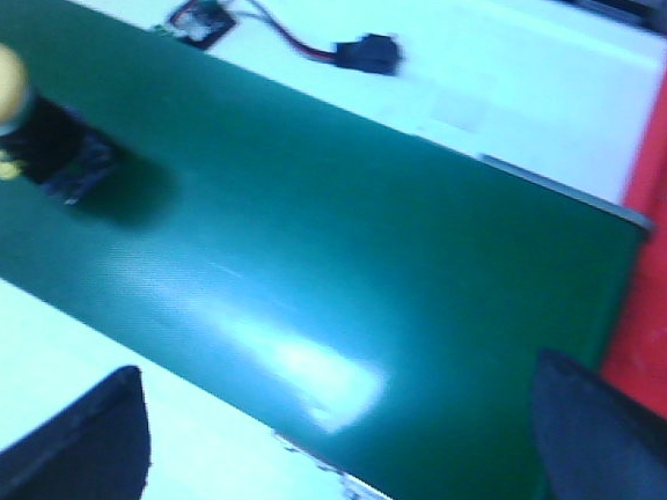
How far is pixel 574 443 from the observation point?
0.317ft

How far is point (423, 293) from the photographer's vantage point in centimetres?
24.8

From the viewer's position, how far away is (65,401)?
320mm

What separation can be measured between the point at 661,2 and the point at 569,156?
111mm

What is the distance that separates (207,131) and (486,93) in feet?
0.580

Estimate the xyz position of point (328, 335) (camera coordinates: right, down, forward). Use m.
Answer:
(-0.002, 0.037, 0.247)

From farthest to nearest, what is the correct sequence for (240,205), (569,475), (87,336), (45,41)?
(87,336) → (45,41) → (240,205) → (569,475)

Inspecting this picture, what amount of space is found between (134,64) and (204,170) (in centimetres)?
7.2

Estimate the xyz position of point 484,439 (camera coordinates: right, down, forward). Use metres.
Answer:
(0.061, 0.076, 0.230)

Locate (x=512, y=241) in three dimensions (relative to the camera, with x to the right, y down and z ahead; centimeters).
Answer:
(7.9, -0.4, 25.2)

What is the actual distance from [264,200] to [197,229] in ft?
0.111

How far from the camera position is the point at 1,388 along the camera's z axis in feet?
1.065

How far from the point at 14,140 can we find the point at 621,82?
12.95 inches

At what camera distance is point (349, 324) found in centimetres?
24.7

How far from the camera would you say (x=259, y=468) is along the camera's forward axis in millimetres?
302

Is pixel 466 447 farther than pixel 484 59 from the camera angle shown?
No

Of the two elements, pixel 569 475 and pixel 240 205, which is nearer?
pixel 569 475

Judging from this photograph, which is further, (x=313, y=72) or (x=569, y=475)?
(x=313, y=72)

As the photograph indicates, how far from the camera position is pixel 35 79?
29.6 cm

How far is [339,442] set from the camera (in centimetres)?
23.4

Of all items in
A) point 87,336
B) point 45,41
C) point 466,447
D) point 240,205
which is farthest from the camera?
point 87,336

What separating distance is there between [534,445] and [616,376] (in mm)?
97

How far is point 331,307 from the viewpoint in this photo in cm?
25.0
